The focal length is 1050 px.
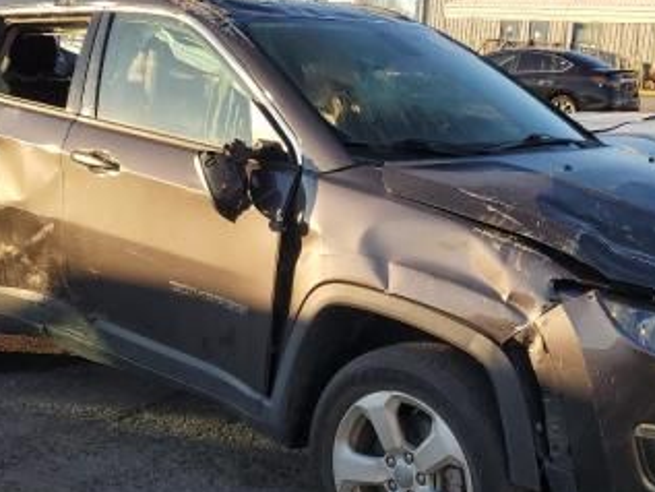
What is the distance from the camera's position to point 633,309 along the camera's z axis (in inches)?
106

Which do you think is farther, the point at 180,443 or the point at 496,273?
the point at 180,443

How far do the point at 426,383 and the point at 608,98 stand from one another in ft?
64.2

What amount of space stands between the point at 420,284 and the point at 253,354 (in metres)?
0.77

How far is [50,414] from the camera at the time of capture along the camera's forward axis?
4554 millimetres

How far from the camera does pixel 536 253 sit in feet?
9.21

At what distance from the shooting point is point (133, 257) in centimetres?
383

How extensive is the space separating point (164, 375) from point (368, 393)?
103 centimetres

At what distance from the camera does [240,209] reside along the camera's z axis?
3.43 metres

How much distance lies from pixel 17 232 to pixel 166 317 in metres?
0.96

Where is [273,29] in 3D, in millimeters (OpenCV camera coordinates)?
(-192, -774, 3865)

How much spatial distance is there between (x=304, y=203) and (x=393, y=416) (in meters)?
0.72

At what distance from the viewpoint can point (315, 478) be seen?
3354 millimetres

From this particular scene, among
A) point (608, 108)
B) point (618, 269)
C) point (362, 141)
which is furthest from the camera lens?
point (608, 108)

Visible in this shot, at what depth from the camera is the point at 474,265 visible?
288 centimetres

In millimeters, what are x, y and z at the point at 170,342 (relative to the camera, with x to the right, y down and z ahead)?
(-563, 345, 3776)

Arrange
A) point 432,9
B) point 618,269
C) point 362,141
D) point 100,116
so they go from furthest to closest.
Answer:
point 432,9
point 100,116
point 362,141
point 618,269

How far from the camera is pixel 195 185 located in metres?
3.59

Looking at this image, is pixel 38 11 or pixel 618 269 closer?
pixel 618 269

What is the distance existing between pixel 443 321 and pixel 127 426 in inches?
78.8

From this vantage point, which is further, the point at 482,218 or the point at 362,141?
the point at 362,141

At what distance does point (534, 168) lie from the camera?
135 inches

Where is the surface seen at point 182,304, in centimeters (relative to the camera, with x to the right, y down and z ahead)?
(-50, 21, 368)
